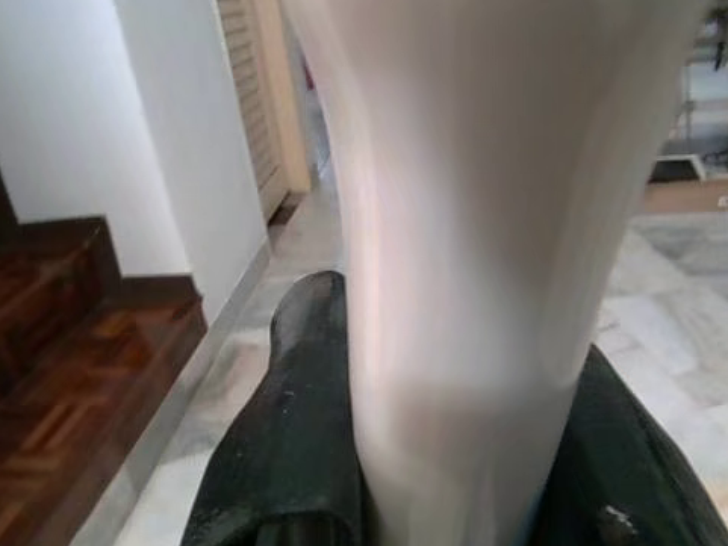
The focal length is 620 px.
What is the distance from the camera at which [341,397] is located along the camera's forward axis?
0.204ft

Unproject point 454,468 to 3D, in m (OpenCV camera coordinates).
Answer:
(0.009, 0.018, 0.057)

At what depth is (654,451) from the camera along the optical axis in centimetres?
5.9

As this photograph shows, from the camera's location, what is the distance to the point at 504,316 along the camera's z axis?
0.199 feet

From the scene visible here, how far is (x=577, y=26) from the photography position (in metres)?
0.052

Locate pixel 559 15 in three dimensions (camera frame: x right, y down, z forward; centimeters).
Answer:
(1.6, -2.2, 5.1)

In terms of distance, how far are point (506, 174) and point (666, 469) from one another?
0.105 ft

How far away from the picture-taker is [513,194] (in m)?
0.058

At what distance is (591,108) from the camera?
0.055 meters

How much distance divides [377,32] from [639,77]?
0.024 m

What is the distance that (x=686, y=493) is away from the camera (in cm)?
5.6

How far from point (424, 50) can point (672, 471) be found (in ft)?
0.149

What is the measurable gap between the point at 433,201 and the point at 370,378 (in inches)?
0.71

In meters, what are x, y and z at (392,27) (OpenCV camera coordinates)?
(0.003, -0.022, 0.055)

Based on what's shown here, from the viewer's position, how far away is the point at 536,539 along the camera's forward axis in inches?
2.51

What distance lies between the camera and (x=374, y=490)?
0.061 meters
